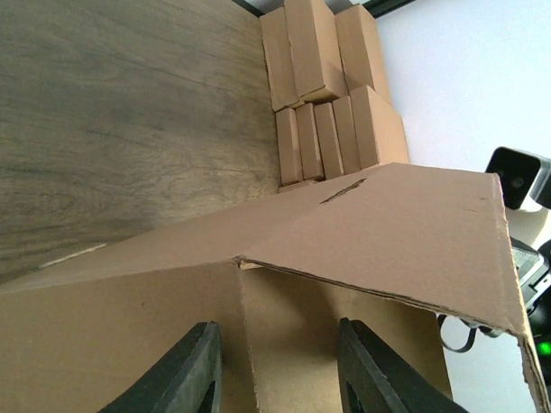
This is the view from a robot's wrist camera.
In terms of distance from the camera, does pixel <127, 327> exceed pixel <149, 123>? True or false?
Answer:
false
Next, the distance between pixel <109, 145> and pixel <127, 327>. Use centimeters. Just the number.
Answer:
29.1
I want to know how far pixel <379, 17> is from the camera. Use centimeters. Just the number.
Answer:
75.5
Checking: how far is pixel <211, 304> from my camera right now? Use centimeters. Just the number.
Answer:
9.1
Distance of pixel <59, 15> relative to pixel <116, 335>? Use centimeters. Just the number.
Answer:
35.3
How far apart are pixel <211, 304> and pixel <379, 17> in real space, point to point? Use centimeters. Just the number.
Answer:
82.6
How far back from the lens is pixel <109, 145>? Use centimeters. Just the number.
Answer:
35.8
